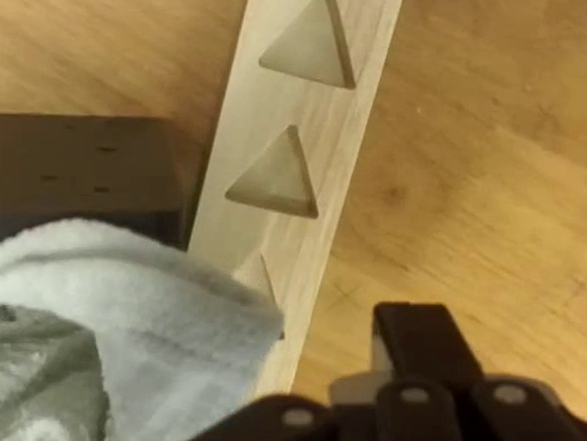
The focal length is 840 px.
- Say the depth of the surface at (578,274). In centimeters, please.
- 35.2cm
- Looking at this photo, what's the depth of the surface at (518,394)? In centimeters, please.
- 12.8cm
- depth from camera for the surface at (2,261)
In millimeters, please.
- 174mm
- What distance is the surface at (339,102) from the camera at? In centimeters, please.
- 30.1cm
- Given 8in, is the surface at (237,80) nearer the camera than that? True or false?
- false
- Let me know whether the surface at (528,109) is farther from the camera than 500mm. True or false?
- false
